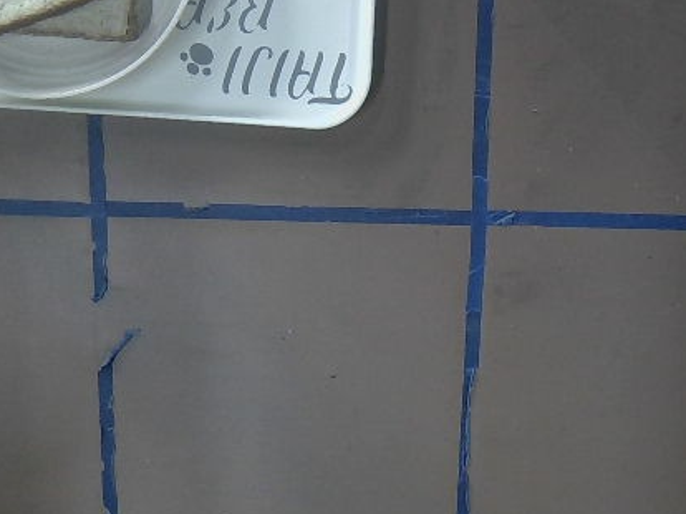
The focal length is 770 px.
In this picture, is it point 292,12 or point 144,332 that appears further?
point 144,332

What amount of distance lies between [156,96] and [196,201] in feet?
0.224

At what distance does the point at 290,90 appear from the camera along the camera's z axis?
0.489 meters

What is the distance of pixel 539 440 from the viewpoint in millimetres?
509

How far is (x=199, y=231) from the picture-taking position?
1.659ft

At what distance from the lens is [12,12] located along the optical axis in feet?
1.519

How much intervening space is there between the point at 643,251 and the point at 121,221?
0.336m

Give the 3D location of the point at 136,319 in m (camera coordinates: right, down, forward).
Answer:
(-0.133, 0.041, 0.515)

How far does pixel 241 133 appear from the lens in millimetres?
496

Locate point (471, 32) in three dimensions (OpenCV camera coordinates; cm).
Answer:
(7.9, -13.9, 47.6)

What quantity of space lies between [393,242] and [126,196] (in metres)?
0.172

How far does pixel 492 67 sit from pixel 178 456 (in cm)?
32.8

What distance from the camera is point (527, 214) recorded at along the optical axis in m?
0.488

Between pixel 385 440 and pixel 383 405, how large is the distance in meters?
0.025

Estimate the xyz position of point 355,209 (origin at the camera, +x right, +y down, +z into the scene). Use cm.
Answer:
(0.8, -3.0, 49.7)

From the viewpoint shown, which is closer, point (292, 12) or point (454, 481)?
point (292, 12)

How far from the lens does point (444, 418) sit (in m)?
0.512

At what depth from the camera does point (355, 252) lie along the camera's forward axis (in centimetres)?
50.1

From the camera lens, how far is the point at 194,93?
0.495 metres

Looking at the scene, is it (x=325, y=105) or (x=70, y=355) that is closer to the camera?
(x=325, y=105)

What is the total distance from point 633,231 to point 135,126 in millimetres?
324
